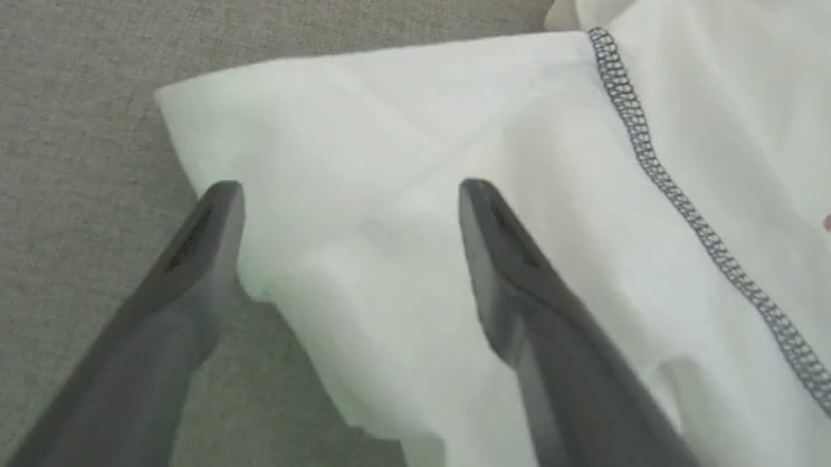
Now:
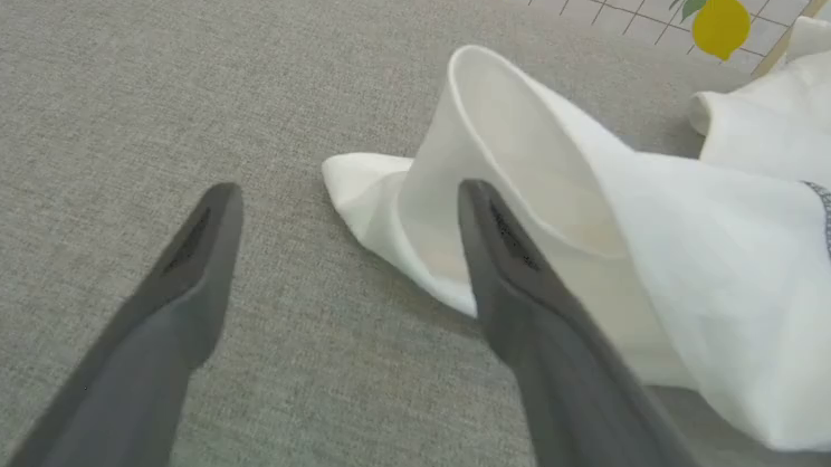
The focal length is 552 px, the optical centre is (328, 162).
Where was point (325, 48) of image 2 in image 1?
out of view
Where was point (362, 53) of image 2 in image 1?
out of view
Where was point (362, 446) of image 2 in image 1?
out of view
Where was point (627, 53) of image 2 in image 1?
out of view
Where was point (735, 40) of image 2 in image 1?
out of view
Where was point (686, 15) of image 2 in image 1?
out of view
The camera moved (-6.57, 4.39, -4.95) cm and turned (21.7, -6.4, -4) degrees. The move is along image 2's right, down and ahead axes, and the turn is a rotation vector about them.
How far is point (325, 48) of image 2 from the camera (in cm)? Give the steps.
Match in image 1: out of view, so can't triangulate
Estimated depth ≈ 25.0 cm
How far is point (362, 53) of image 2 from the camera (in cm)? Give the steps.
Match in image 1: out of view, so can't triangulate
Estimated depth ≈ 25.2 cm
